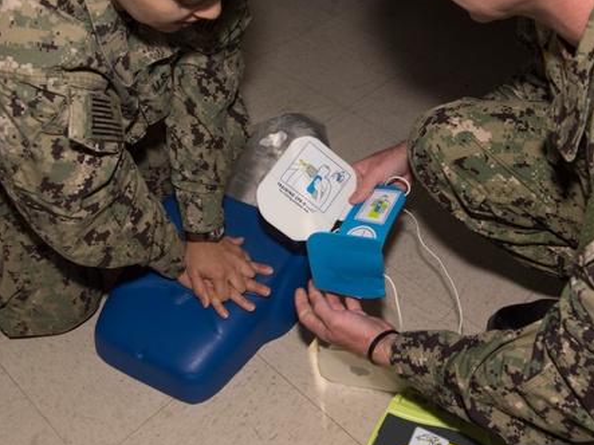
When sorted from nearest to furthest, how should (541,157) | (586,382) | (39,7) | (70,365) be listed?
(586,382) < (39,7) < (541,157) < (70,365)

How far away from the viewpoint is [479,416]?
3.38 ft

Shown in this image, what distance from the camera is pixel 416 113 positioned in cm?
198

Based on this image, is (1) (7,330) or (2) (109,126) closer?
(2) (109,126)

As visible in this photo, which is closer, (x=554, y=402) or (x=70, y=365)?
(x=554, y=402)

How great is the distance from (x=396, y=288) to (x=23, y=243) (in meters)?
0.77

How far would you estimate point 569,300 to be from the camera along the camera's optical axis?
0.88m

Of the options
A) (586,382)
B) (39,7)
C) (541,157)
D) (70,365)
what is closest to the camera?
(586,382)

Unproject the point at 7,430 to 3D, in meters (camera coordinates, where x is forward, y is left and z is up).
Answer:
(1.45, 0.54, -0.39)

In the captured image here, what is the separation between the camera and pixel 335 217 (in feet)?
4.53

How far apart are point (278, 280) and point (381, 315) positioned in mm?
263

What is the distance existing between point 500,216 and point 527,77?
28 centimetres

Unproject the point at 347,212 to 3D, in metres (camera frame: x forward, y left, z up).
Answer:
(1.38, -0.10, 0.02)

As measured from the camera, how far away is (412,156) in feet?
4.69

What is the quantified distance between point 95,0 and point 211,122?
0.39 metres

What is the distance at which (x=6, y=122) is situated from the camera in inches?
41.7

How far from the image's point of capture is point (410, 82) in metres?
2.07

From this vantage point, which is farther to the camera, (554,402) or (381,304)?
(381,304)

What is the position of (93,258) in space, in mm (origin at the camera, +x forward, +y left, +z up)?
(1245, 335, -56)

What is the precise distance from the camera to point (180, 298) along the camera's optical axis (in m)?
1.45

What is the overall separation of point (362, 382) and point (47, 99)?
80cm

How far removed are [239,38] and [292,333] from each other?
62 centimetres

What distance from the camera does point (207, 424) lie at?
4.75 feet
